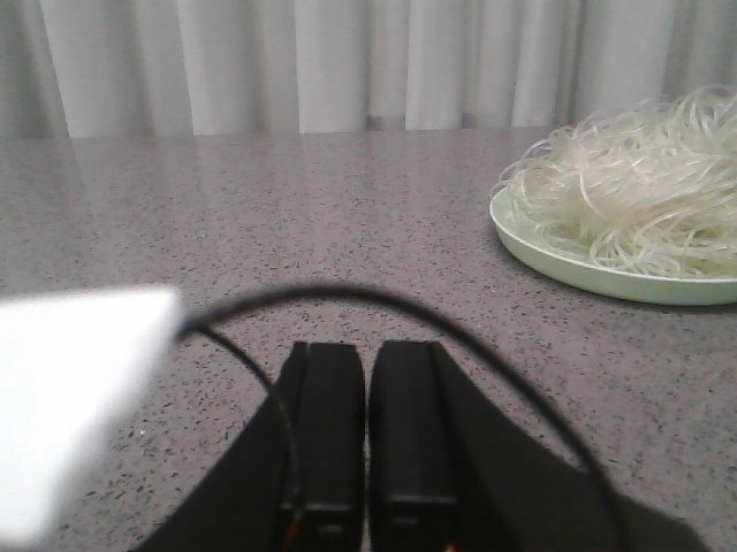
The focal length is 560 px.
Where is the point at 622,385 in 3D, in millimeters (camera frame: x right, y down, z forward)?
(106, 57, 239)

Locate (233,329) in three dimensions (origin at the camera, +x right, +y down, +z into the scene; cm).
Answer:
(-7.0, 4.1, 29.0)

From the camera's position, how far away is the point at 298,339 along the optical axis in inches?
10.98

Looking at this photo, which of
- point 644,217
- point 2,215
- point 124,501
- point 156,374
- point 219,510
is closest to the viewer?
point 219,510

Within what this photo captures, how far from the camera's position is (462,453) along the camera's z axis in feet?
0.258

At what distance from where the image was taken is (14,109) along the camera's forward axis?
2.394 feet

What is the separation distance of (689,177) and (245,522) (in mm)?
296

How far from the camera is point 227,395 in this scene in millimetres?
242

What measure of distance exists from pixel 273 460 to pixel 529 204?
0.301 metres

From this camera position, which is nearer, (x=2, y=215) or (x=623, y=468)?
(x=623, y=468)

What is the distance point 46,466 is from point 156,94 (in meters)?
0.679

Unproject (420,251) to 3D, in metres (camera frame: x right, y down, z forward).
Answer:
(0.034, 0.001, 0.370)

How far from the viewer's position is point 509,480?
70 mm

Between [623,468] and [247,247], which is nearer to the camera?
[623,468]

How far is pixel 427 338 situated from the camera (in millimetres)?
275

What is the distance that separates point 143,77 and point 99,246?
0.431 meters

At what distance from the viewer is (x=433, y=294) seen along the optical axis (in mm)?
315

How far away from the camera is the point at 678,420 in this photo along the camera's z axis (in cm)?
21.8

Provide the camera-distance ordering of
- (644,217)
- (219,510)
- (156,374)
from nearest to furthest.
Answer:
(219,510), (156,374), (644,217)

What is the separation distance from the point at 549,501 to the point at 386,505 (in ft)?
0.072

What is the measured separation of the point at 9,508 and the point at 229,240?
0.258m

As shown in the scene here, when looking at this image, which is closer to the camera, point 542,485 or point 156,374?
point 542,485

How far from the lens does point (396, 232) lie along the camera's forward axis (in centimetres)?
40.1
